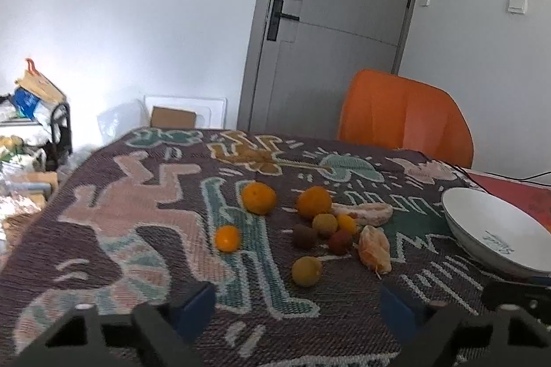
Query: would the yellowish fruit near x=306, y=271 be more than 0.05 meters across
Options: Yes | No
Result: No
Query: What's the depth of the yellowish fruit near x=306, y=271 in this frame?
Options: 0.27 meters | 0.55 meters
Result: 0.27 meters
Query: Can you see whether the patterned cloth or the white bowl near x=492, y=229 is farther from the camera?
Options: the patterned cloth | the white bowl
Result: the white bowl
